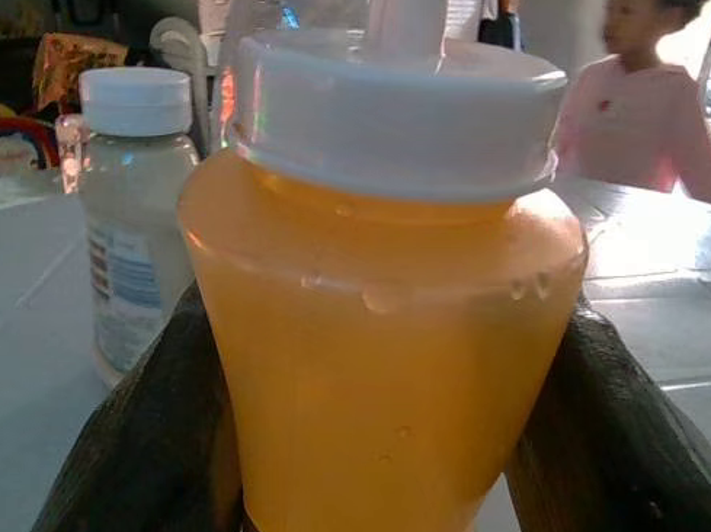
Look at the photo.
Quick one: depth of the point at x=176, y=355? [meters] Maybe 0.063 m.
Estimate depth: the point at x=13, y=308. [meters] It's roughly 0.302 m from the lens.
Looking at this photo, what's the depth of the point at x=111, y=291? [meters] Estimated at 0.220 m.
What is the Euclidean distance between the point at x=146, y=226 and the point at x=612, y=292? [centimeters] Roughly 30.9 cm.
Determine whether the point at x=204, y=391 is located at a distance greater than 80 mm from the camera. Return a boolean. false
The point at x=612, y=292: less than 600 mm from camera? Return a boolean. true
